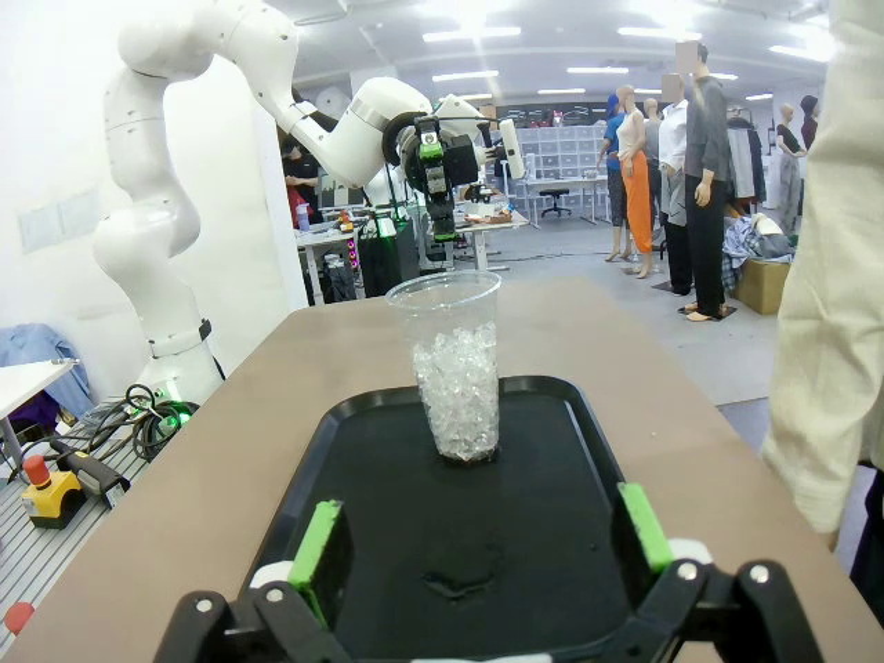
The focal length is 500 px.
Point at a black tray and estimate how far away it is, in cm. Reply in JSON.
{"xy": [517, 525], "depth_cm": 32.2}
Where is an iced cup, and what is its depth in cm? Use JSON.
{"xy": [446, 310], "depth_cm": 34.8}
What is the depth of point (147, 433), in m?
0.723
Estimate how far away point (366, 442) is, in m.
0.458
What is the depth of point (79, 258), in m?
1.836
